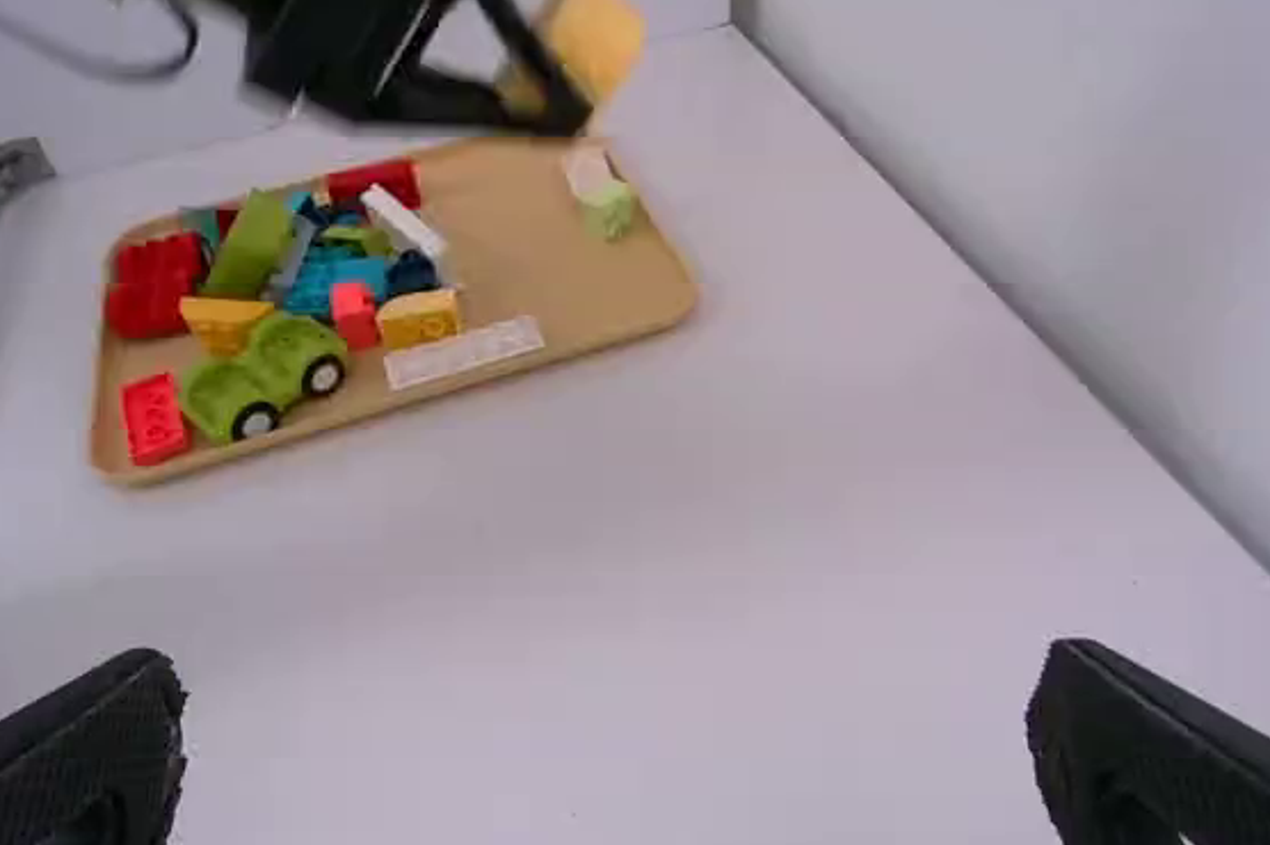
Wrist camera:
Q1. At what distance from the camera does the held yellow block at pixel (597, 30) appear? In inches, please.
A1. Maybe 11.5 in.

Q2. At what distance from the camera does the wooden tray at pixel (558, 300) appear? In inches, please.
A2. Maybe 23.2 in.

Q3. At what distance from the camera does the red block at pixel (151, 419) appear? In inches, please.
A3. Maybe 20.8 in.

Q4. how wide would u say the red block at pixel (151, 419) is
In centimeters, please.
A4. Probably around 3.5 cm.

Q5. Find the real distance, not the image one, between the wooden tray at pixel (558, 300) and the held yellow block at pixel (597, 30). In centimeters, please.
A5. They're about 30.5 cm apart.

